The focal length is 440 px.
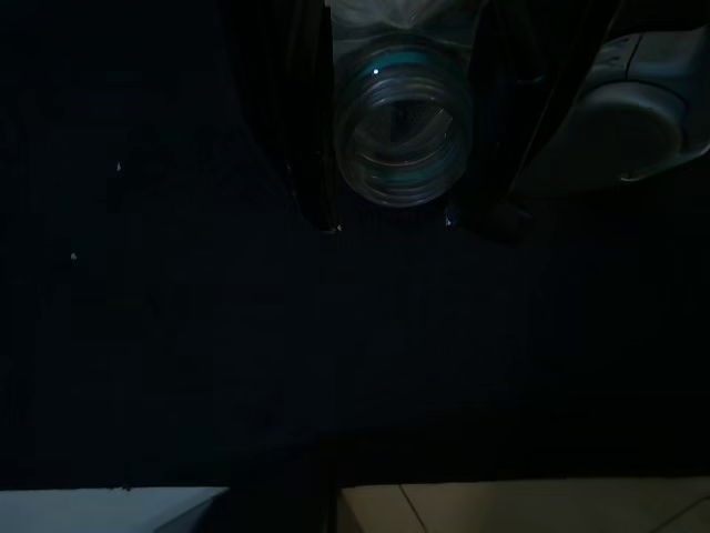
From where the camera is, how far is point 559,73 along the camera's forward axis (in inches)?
2.75
